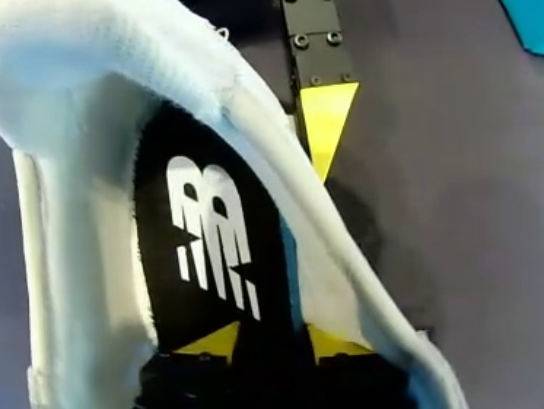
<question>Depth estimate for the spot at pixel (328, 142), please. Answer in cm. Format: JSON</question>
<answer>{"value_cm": 10.1}</answer>
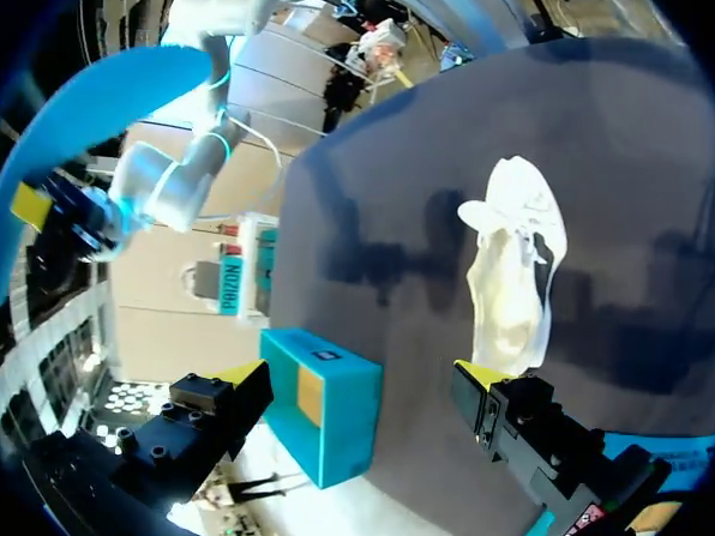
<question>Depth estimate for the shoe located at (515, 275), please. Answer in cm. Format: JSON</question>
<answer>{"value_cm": 22.6}</answer>
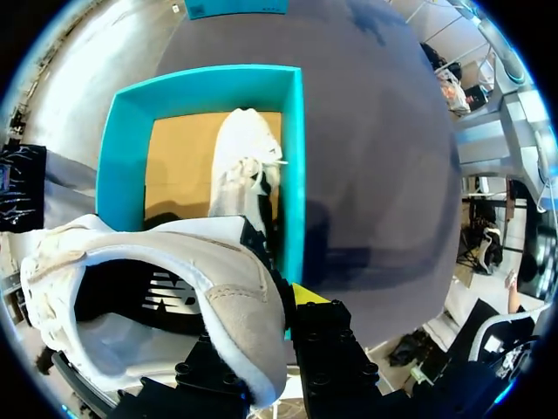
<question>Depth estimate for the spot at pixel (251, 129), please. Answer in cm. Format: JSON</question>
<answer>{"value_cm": 25.1}</answer>
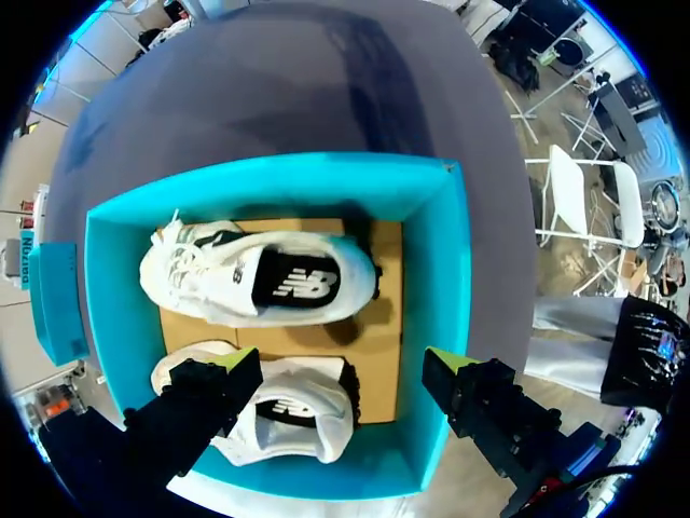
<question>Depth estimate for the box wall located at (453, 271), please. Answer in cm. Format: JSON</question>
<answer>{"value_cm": 13.7}</answer>
